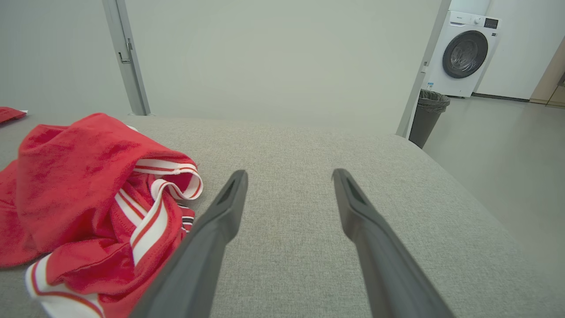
Which object, point (210,43) or the dark bin near (427,116), has more distance to the camera?
[1] the dark bin near (427,116) [2] point (210,43)
Answer: 1
Which object, point (249,145) or the washer near (465,53), has more distance to the camera?
[1] point (249,145) [2] the washer near (465,53)
Answer: 2
Which object, point (112,251) or point (329,169), has more distance to the camera?
[1] point (112,251) [2] point (329,169)
Answer: 2
Which object, point (461,70) or point (275,202), has more distance to the camera?
[1] point (275,202) [2] point (461,70)
Answer: 2
Depth reading at point (160,189)?
[1] 0.495 metres [2] 0.181 metres [3] 0.299 metres
Answer: 2
Distance between the washer near (465,53) and the dark bin near (427,116) please
[1] 4.987 metres [2] 2.294 metres
Answer: 2
